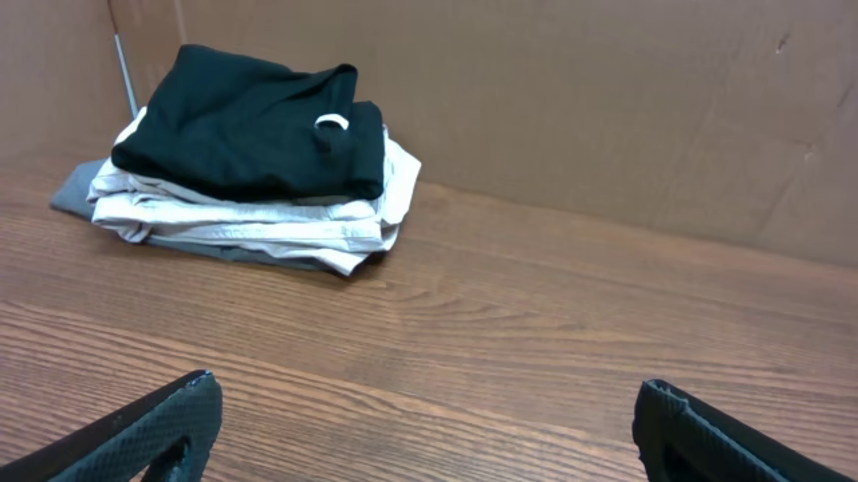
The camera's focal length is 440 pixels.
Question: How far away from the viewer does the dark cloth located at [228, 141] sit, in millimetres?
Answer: 386 millimetres

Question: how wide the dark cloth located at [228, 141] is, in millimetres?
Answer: 213 millimetres

